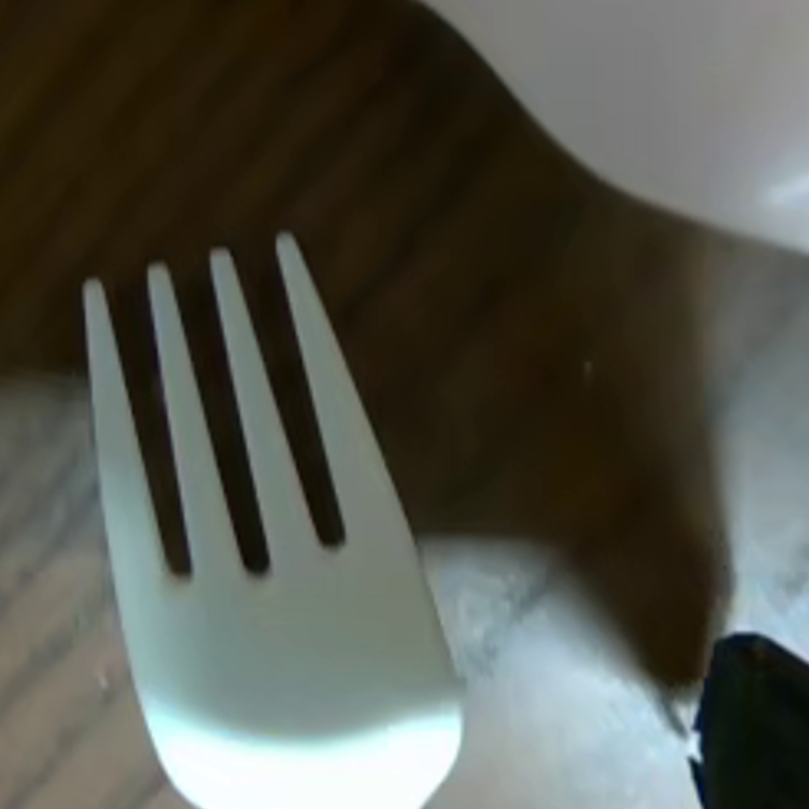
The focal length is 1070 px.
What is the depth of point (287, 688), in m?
0.091
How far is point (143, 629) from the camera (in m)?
0.091
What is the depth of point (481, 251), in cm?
8.3
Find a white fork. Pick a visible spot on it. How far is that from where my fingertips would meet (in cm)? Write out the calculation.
Where the fingertips would meet: pixel (271, 709), depth ≈ 9.5 cm
White fork: pixel (294, 679), depth ≈ 9.1 cm
Forward = object depth - fingertip depth = 9.1 - 9.5 = -0.4 cm
Right of the fingertips ≈ 0.2 cm
Down from the fingertips ≈ -0.4 cm
Straight-line distance = √(forward² + right² + down²) = √((-0.4)² + 0.2² + (-0.4)²) = 0.6 cm
